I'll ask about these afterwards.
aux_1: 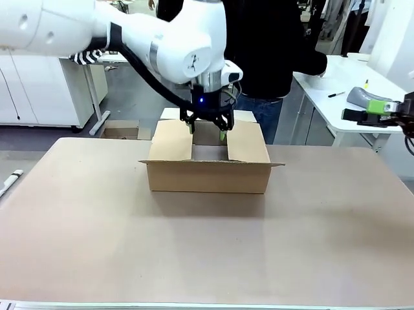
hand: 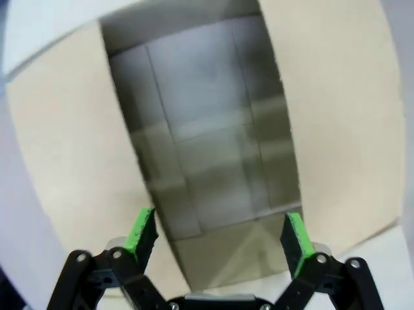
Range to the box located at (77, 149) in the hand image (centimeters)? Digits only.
17.0
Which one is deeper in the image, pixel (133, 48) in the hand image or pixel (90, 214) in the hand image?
pixel (133, 48) in the hand image
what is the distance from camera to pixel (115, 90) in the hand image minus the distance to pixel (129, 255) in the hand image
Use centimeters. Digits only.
16.6
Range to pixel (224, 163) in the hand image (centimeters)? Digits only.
28.1
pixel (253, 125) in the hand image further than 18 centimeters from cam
Yes
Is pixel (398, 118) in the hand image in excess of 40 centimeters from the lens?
No
